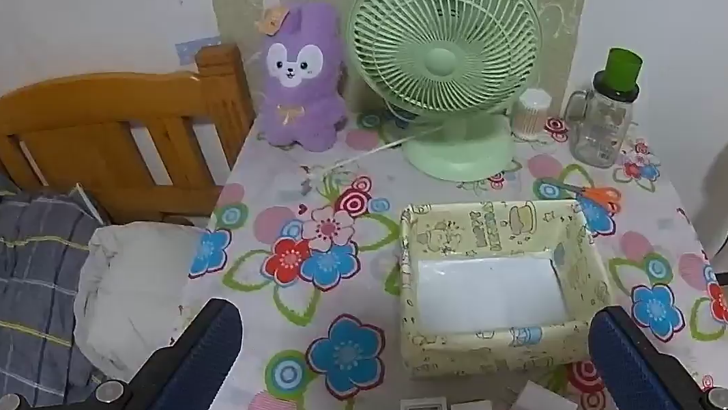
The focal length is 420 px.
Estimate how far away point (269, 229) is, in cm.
53.6
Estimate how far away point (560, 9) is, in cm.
60.0
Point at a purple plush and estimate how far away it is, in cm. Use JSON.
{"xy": [299, 77], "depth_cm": 58.4}
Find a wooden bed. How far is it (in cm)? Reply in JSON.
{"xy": [101, 128], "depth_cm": 69.9}
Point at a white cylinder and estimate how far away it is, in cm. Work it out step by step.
Position in the image: (533, 116)
Edge pixels: (521, 139), (538, 88)
Apparent size = sqrt((538 - 521)**2 + (139 - 88)**2) = 54 px
Real size ~ 8.9 cm
Depth = focal length * real size / apparent size = 420 * 8.9 / 54 = 69.2 cm
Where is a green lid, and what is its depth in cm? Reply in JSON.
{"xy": [623, 70], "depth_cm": 52.0}
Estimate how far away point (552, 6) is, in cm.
59.8
